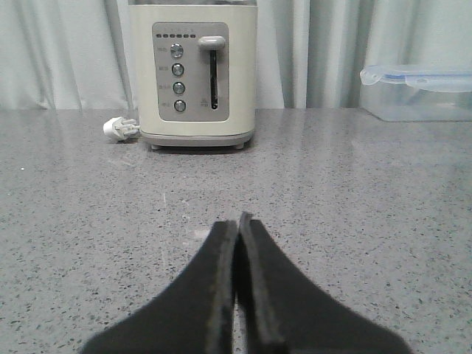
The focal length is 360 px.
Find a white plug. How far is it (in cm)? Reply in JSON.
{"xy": [119, 128], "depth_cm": 48.0}
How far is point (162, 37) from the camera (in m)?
0.397
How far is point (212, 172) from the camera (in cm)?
40.0
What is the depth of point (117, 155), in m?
0.452
